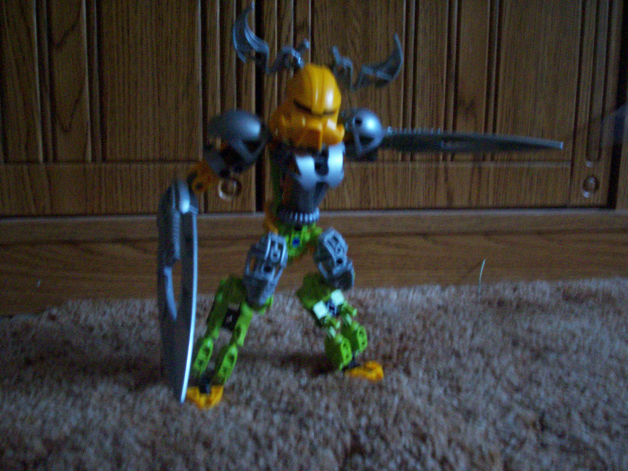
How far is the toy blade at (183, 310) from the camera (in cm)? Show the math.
Endpoints: (178, 179), (178, 399)
True span ~ 12.2 cm
Span in pixels = 399 - 179 = 220 px
Focal length ~ 650 px
Depth = focal length * true span / span in pixels = 650 * 12.2 / 220 = 36.0 cm
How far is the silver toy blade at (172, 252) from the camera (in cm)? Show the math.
Endpoints: (180, 179), (180, 400)
True span ~ 12.2 cm
Span in pixels = 400 - 179 = 221 px
Depth = focal length * true span / span in pixels = 650 * 12.2 / 221 = 35.9 cm
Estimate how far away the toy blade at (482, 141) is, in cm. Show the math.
Endpoints: (383, 138), (561, 148)
True span ~ 10.2 cm
Span in pixels = sqrt((561 - 383)**2 + (148 - 138)**2) = 178 px
Depth = focal length * true span / span in pixels = 650 * 10.2 / 178 = 37.2 cm
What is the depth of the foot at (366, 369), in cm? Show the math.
Endpoints: (344, 372), (383, 372)
True span ~ 2.4 cm
Span in pixels = 383 - 344 = 39 px
Depth = focal length * true span / span in pixels = 650 * 2.4 / 39 = 40.0 cm
